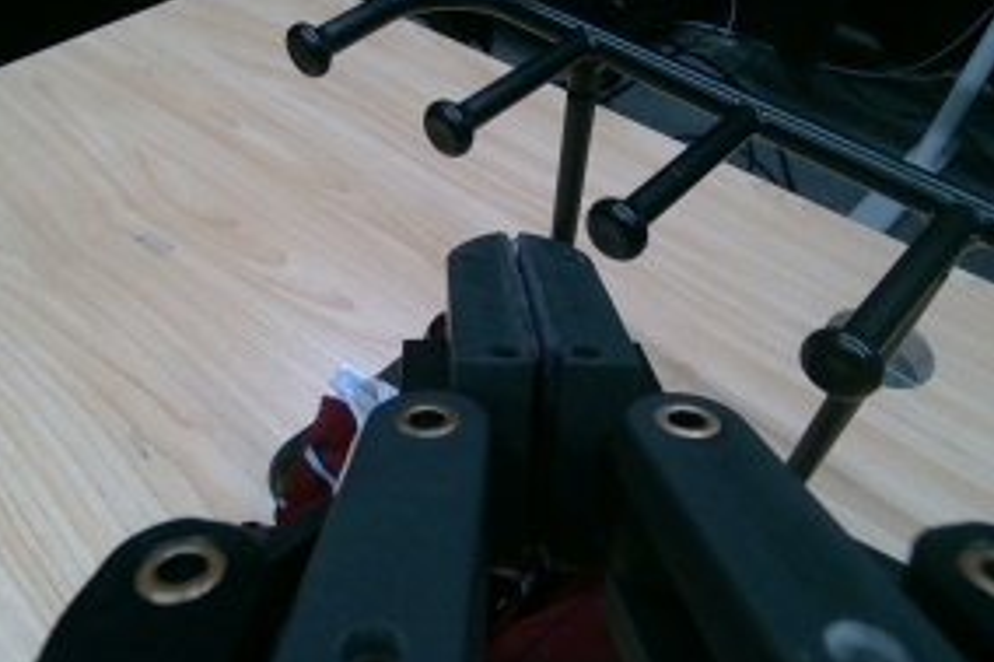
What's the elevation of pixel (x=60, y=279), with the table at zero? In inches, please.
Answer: Around 0.0 inches
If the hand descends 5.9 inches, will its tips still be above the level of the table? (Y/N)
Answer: Y
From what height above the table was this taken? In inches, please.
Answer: Around 11.0 inches
